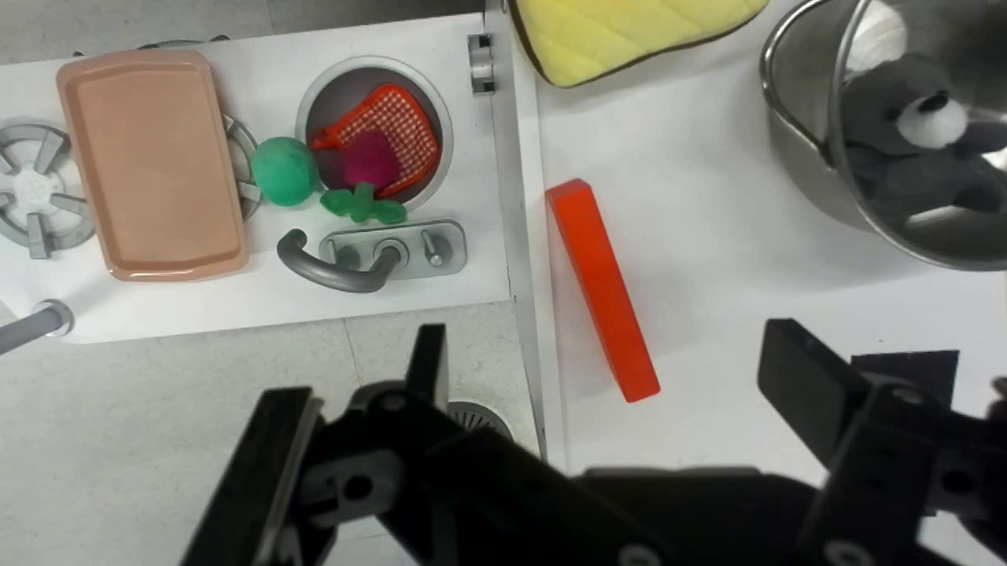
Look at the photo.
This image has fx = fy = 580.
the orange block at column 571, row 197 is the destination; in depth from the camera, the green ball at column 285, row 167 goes closer
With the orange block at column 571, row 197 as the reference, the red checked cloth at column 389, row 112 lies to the left in the picture.
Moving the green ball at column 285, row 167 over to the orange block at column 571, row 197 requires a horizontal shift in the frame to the right.
